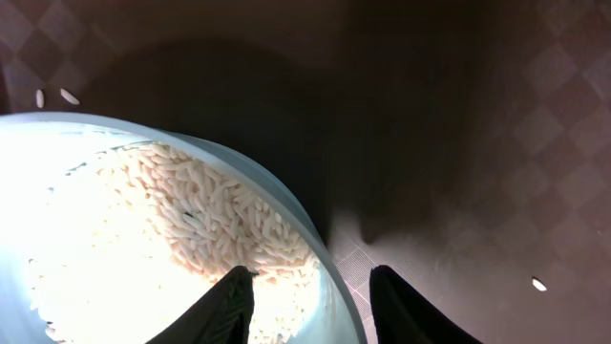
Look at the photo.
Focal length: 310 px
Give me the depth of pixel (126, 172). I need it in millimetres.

93 mm.

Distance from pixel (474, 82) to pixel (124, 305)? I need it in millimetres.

136 mm.

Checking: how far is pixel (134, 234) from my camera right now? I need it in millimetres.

98 mm.

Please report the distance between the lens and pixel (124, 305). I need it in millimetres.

107 mm.

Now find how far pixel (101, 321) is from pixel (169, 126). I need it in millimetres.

73 mm.

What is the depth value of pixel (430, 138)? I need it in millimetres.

98 mm.

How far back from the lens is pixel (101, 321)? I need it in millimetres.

108 mm.

